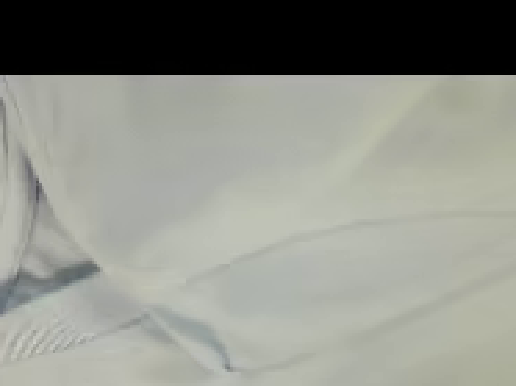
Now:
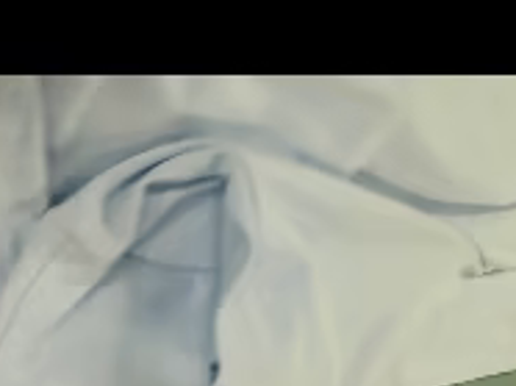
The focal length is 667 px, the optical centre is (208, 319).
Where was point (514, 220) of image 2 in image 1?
out of view
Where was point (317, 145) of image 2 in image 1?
out of view
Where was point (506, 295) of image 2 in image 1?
out of view
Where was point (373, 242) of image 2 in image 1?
out of view
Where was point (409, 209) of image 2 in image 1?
out of view
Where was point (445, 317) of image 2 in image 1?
out of view
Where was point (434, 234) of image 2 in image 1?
out of view
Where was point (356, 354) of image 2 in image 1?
out of view
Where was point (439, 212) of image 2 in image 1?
out of view
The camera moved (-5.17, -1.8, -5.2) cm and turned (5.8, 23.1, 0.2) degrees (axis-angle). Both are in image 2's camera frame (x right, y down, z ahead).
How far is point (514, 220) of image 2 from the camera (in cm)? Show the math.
Same point in image 1: out of view, so can't triangulate
Estimated depth ≈ 37.2 cm
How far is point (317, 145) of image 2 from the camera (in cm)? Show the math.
Same point in image 1: out of view, so can't triangulate
Estimated depth ≈ 27.0 cm
